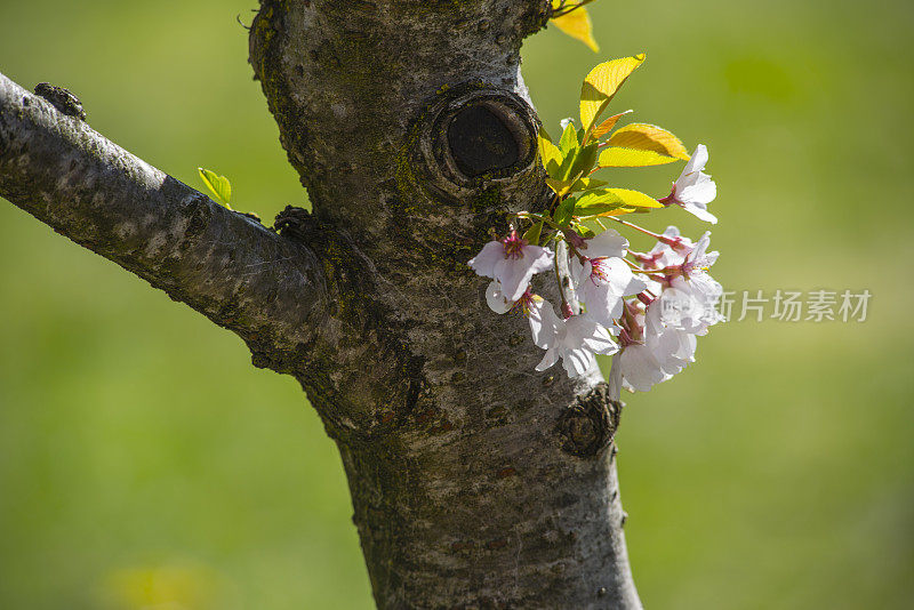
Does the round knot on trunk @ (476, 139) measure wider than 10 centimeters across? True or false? false
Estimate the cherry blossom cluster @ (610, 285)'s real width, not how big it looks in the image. about 10.5 centimeters
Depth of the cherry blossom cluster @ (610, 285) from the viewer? about 45.1 centimeters
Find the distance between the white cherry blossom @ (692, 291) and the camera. about 47.7 centimeters
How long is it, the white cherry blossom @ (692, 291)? about 4.4 centimeters
